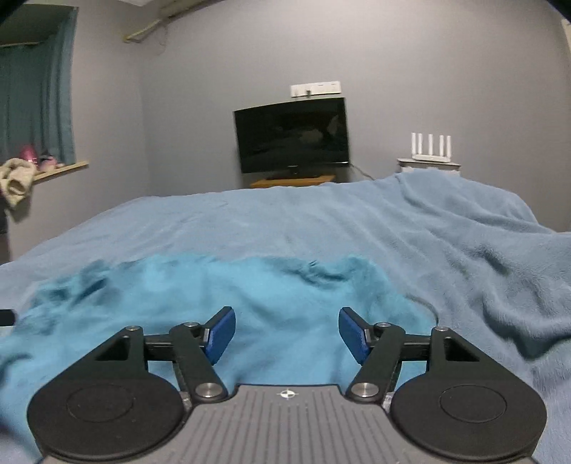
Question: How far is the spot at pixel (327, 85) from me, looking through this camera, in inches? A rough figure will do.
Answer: 63 inches

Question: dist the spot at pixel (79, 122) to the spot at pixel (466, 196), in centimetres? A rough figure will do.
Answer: 251 centimetres

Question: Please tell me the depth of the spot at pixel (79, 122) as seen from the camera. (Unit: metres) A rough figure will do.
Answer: 1.49 metres

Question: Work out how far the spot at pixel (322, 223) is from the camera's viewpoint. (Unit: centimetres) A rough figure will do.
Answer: 55 centimetres

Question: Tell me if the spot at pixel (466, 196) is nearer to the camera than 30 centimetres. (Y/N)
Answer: N

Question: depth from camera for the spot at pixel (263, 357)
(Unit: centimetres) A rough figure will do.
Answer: 23 centimetres

